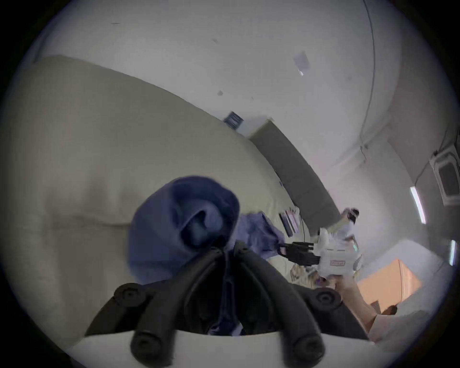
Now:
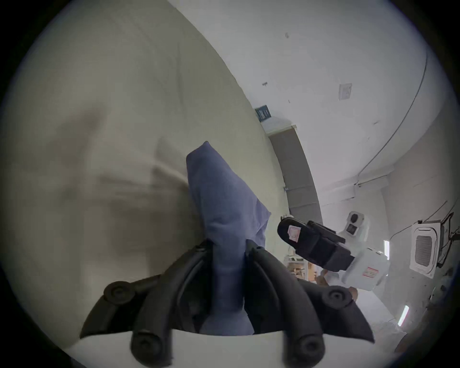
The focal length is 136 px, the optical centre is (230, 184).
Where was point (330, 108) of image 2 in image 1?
[296, 84]
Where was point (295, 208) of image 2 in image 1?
[298, 197]
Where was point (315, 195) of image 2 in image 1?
[315, 177]
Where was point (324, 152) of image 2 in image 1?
[316, 130]
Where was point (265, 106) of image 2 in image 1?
[232, 113]
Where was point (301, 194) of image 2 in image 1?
[301, 183]
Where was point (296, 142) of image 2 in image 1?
[277, 133]
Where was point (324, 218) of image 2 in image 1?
[348, 194]
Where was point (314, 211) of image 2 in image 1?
[320, 193]
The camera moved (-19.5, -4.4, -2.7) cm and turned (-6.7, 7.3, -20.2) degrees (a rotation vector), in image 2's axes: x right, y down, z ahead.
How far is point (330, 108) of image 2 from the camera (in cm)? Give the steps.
Same point in image 1: (296, 84)
Lens distortion: too large to triangulate
Estimated depth: about 104.6 cm
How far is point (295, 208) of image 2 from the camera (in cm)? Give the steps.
Same point in image 1: (298, 197)
Lens distortion: too large to triangulate
Estimated depth: about 105.5 cm
